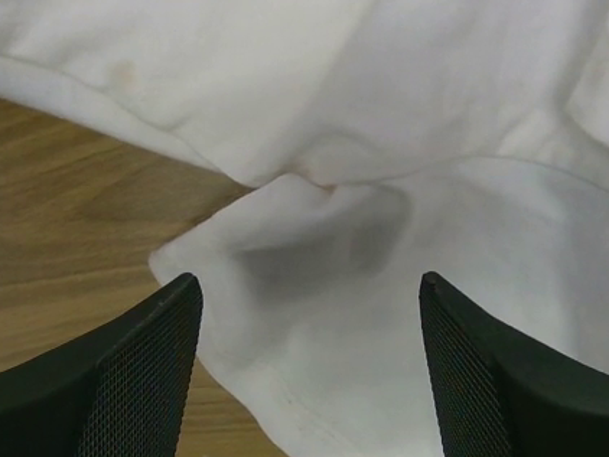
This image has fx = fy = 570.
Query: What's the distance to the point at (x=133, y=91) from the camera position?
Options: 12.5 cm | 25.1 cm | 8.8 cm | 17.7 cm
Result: 17.7 cm
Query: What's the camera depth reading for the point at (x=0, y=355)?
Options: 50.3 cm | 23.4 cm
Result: 23.4 cm
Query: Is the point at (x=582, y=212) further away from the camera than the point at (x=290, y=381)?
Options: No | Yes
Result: No
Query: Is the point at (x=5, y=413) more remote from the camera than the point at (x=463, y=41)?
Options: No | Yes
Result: No
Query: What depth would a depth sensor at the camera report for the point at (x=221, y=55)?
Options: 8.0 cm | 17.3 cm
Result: 17.3 cm
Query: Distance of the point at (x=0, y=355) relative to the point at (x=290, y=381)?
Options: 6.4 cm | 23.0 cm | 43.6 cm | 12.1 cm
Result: 12.1 cm
